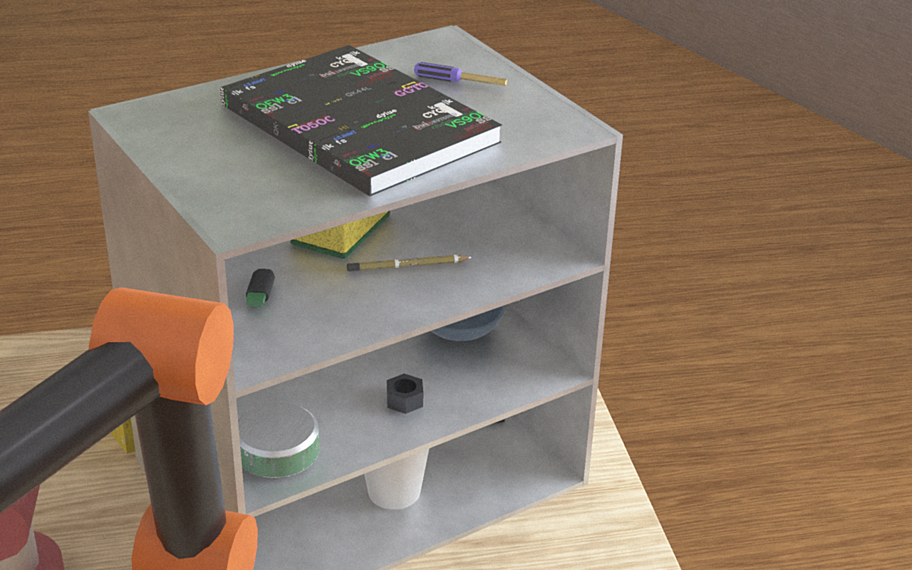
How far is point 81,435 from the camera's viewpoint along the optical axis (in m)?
1.08

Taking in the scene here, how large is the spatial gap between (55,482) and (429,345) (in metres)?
0.46

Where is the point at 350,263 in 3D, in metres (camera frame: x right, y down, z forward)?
(-0.108, -0.022, 1.426)

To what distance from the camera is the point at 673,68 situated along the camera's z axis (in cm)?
431.0

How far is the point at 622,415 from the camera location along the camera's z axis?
289.1 centimetres

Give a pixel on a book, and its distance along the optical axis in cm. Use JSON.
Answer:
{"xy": [360, 118], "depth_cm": 134.6}

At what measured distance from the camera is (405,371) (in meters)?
1.54

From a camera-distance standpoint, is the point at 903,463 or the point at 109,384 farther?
the point at 903,463

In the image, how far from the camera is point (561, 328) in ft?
5.13

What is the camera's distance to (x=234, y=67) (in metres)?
4.25

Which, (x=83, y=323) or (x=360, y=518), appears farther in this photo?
(x=83, y=323)

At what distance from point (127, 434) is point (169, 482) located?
0.46 m

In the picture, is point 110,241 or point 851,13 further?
point 851,13

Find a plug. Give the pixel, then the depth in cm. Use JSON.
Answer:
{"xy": [259, 287], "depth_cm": 137.7}

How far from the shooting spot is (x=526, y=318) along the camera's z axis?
1.62m

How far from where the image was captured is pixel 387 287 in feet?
4.62

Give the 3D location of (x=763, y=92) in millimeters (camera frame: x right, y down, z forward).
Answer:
(923, -579, 4185)

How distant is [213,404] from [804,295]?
223.5 centimetres

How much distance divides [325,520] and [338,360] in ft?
1.02
